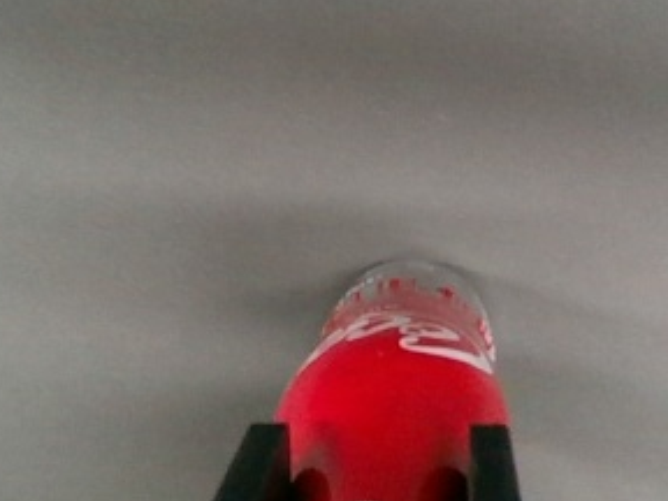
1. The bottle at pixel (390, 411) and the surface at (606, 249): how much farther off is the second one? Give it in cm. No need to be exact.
12 centimeters.
